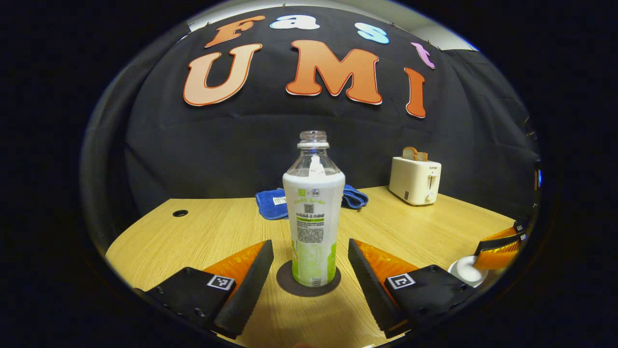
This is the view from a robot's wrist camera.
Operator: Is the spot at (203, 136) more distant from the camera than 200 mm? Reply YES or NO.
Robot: YES.
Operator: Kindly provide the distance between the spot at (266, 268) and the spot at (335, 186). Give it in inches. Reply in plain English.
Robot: A string stretched from the spot at (266, 268) to the spot at (335, 186) would measure 4.3 in.
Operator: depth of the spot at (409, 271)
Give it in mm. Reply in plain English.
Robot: From where the picture was taken, the spot at (409, 271) is about 74 mm away.
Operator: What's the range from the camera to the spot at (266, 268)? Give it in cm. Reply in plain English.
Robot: The spot at (266, 268) is at a depth of 11.9 cm.
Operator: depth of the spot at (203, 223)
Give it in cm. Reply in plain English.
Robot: The z-distance from the camera to the spot at (203, 223) is 29.7 cm.
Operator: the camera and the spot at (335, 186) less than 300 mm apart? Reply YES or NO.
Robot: YES.
